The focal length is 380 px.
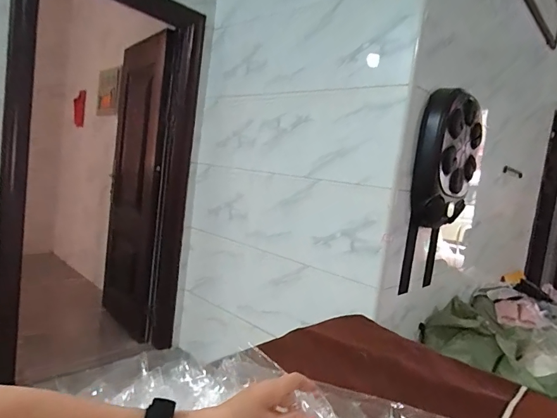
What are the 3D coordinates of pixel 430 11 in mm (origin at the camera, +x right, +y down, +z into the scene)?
(652, -850, 1627)

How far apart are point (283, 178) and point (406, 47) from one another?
2.580ft

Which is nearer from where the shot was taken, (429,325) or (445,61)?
(445,61)

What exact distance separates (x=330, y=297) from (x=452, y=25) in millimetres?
1363

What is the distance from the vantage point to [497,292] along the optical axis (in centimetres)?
224.5

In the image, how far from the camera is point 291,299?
1818 millimetres

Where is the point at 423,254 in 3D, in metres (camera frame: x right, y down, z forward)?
(0.703, 0.222, 1.833)

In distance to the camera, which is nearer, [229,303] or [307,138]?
[307,138]

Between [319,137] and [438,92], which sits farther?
[319,137]

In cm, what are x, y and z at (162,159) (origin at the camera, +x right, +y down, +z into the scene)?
(-76.0, -32.1, 247.6)

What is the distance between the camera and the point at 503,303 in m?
2.166

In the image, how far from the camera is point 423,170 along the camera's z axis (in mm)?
1539

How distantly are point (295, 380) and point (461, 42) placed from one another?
1880 mm

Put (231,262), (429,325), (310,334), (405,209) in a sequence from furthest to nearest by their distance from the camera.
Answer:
(231,262)
(429,325)
(405,209)
(310,334)

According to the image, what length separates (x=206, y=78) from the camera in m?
2.416

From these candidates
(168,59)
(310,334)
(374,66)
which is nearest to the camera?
(310,334)

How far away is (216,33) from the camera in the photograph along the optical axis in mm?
2329

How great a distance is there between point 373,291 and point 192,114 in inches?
68.55

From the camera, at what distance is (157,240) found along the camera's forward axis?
2602 millimetres

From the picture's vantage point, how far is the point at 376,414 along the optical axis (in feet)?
1.759

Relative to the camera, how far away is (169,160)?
2.496 m

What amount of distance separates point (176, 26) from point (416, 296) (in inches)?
83.43

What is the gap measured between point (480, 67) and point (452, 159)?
0.632m
